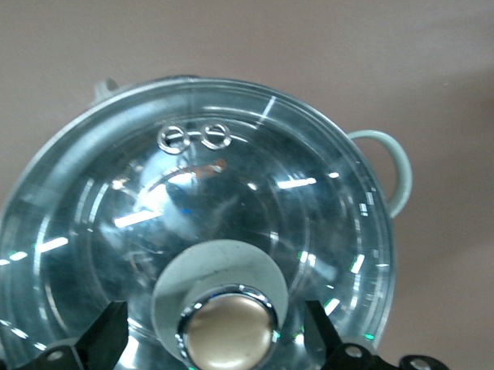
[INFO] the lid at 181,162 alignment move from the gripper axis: left 23mm; up 76mm
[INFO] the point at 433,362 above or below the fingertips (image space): below
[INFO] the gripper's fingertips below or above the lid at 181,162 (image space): below
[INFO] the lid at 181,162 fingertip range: 88mm
